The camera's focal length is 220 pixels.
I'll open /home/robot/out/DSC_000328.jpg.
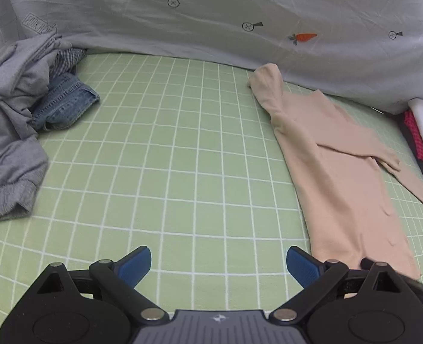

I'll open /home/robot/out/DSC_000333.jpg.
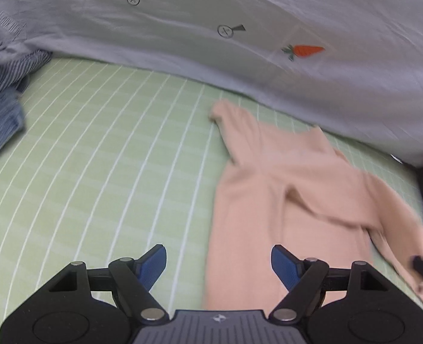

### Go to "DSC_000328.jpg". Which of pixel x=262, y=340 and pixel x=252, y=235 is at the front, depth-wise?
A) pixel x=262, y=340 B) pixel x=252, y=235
A)

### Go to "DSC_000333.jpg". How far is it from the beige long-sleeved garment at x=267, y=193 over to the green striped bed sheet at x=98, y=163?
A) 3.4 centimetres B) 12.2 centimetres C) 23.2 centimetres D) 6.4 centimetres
C)

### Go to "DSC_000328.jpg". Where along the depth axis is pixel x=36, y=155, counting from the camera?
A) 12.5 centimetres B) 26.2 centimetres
B)

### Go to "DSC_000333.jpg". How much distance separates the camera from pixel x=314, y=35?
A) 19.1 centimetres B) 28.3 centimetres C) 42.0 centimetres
B)

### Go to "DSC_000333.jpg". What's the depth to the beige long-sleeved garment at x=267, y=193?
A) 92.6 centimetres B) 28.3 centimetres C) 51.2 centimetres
B)

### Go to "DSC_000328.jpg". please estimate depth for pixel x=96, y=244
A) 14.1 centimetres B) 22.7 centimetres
B)

